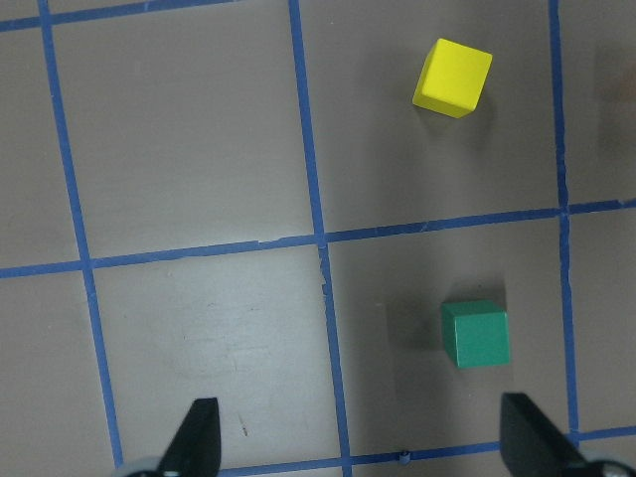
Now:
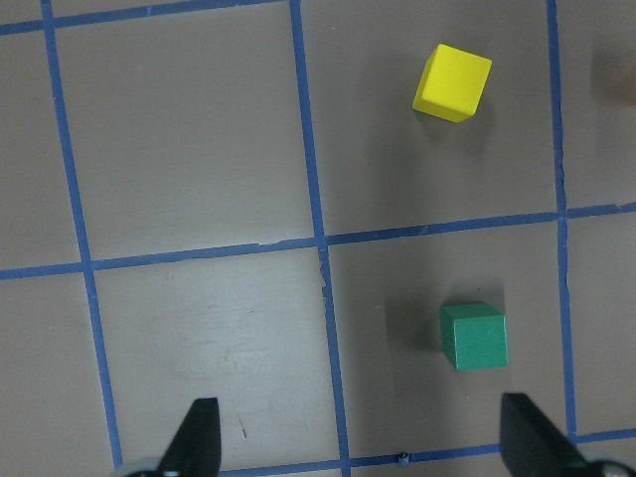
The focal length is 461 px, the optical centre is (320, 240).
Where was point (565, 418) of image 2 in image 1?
[568, 416]
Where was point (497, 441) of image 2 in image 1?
[497, 439]
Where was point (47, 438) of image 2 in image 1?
[47, 437]
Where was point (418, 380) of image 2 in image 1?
[419, 377]
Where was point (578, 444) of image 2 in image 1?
[580, 442]
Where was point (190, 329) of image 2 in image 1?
[189, 327]
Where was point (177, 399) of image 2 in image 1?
[177, 398]
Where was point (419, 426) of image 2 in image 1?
[420, 424]
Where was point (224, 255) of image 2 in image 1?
[223, 253]
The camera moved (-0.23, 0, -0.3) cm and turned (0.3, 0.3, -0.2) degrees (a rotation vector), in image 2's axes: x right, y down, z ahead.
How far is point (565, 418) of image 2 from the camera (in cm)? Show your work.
Same point in image 1: (568, 416)
Lens distortion: small
Without the rotation = (568, 416) rotated by (-0.3, -0.3, 0.2) degrees = (565, 419)
Shift in y = 419 - 418 = 1 px, too small to triangulate
Depth: about 48.1 cm
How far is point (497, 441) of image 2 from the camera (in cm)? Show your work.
Same point in image 1: (497, 439)
Lens distortion: small
Without the rotation = (497, 439) rotated by (-0.3, -0.3, 0.2) degrees = (494, 442)
Shift in x = 494 - 497 = -3 px, too small to triangulate
Depth: about 48.5 cm
